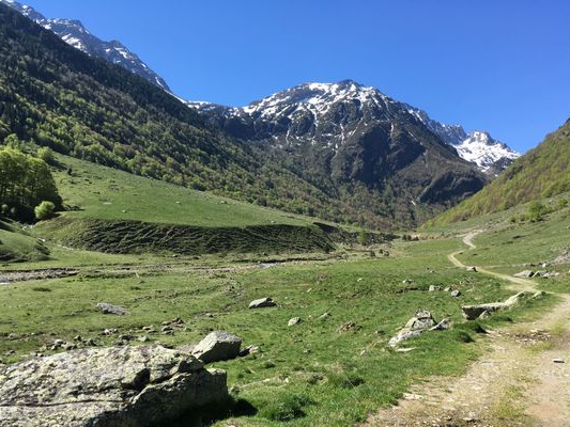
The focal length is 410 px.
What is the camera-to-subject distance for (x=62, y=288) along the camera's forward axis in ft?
190

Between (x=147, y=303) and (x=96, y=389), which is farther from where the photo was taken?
(x=147, y=303)

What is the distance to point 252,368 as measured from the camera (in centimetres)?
2394

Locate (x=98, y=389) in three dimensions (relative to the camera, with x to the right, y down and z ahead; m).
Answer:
(-5.55, 5.26, 12.33)

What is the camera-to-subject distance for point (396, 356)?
2129cm

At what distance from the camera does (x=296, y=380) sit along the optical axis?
59.0ft

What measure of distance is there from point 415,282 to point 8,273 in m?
68.0

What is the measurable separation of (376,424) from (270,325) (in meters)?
27.3

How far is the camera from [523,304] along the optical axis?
107 feet

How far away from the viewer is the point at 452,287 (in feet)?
164

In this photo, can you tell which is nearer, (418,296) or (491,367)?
(491,367)

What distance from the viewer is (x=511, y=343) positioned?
22.8 meters

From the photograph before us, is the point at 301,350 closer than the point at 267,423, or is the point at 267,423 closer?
the point at 267,423

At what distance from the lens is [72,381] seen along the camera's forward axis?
12.4 meters

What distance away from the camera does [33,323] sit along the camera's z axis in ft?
125

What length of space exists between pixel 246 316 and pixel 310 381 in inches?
1077

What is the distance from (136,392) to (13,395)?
3332 millimetres

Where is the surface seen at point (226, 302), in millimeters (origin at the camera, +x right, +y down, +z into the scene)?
(-7645, 11670, 53616)

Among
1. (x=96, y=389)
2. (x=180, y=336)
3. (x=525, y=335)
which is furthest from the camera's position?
(x=180, y=336)

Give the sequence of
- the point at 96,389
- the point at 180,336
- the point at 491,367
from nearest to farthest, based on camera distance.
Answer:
the point at 96,389
the point at 491,367
the point at 180,336

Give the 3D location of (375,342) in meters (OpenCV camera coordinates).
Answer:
(5.94, 8.43, 26.77)

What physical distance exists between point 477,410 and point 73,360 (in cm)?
1354

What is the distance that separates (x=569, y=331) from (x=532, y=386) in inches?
467
